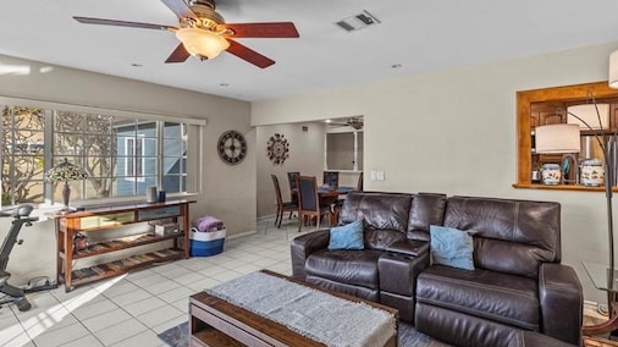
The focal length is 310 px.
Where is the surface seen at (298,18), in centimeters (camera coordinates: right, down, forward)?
(-7, -117, 231)

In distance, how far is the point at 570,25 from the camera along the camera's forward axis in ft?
7.32

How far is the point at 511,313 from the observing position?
1.98 meters

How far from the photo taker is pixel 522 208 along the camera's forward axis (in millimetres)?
2557

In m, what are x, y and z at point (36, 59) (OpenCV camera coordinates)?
(-2.87, -1.22, 3.49)

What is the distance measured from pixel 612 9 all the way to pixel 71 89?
5.25 m

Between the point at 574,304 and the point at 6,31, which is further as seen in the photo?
the point at 6,31

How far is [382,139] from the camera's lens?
160 inches

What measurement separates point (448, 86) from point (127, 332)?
3.89 m

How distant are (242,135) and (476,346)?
463cm

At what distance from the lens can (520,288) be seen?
6.69 feet

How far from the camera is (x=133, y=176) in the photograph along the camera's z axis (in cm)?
455

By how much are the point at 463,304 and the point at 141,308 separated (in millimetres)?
2771

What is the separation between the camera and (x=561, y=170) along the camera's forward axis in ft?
9.77

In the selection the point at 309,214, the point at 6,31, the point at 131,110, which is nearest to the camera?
the point at 6,31

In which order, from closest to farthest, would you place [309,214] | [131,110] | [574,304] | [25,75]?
1. [574,304]
2. [25,75]
3. [131,110]
4. [309,214]

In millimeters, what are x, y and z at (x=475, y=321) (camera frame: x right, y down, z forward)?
(1157, 1015, 2113)

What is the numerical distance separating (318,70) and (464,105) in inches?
68.5

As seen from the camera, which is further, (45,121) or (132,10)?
(45,121)

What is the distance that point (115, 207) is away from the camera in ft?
13.1

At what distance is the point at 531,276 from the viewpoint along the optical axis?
2278 mm

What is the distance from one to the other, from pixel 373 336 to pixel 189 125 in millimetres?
4250

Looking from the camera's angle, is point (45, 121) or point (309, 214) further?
point (309, 214)
